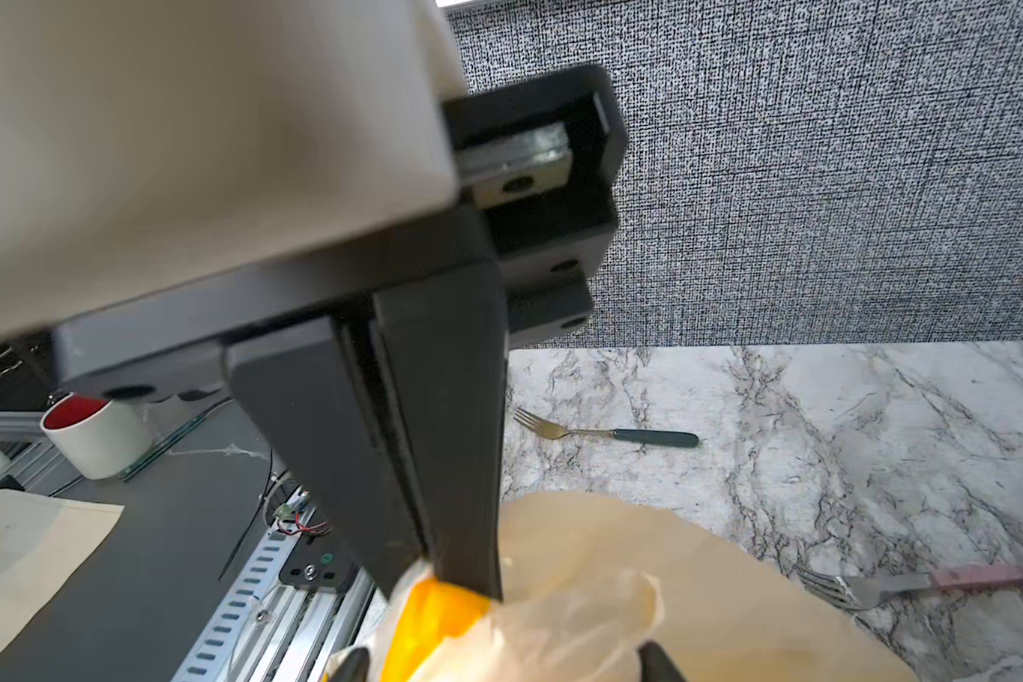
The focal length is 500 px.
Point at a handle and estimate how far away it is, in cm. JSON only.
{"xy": [669, 438], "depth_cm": 52.6}
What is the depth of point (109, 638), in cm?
44.8
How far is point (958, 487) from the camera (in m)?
0.43
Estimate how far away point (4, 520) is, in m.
0.58
